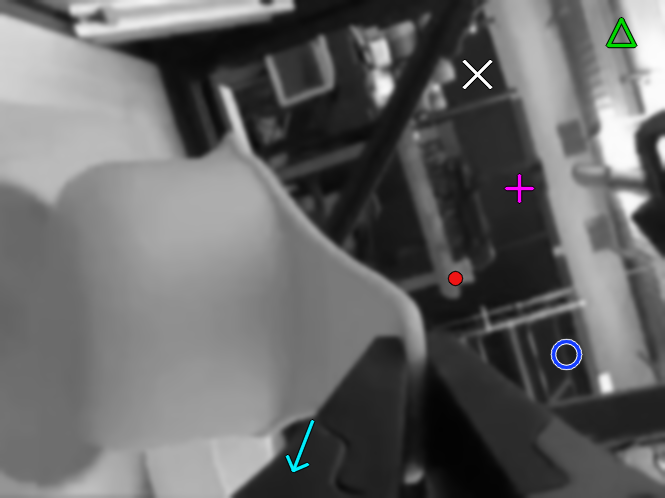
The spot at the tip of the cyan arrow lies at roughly 0.06 metres from the camera.
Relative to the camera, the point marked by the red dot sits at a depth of 2.48 metres.
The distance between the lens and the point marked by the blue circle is 4.11 metres.
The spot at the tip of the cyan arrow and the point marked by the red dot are 2.46 metres apart.
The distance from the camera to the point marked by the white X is 3.90 metres.
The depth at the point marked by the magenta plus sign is 4.10 metres.
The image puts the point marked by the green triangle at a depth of 3.92 metres.
